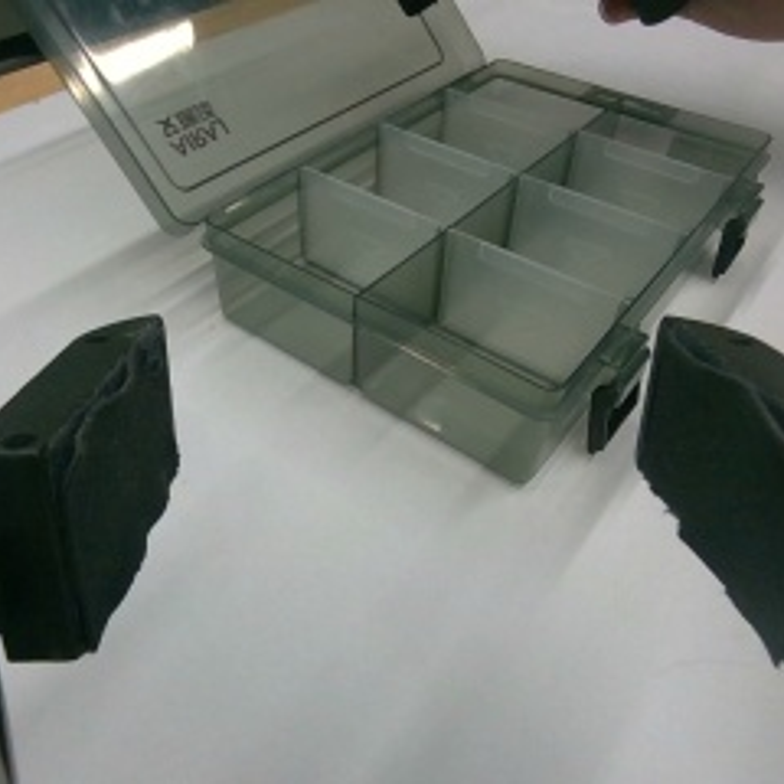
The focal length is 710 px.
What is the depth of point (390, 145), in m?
0.287
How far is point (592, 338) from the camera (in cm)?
21.9
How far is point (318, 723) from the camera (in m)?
0.160
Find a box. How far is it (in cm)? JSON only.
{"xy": [540, 184], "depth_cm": 25.6}
